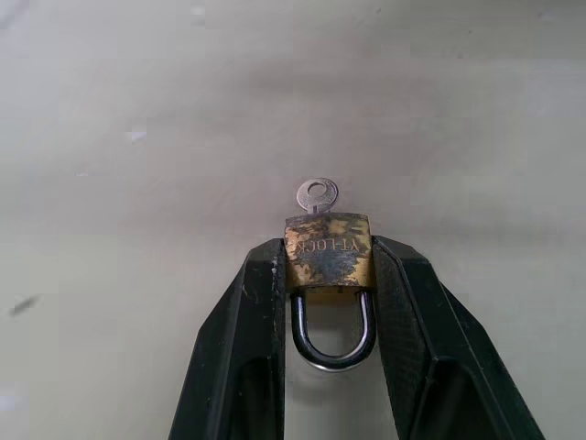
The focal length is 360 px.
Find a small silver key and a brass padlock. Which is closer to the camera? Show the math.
Small silver key: pixel (318, 194), depth ≈ 11.5 cm
Brass padlock: pixel (329, 252), depth ≈ 9.2 cm
Comparison: 9.2 < 11.5
Answer: brass padlock
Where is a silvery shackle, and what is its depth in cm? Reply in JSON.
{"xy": [334, 342], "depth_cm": 9.5}
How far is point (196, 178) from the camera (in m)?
0.126
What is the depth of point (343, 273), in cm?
8.9
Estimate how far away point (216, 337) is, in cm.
6.4
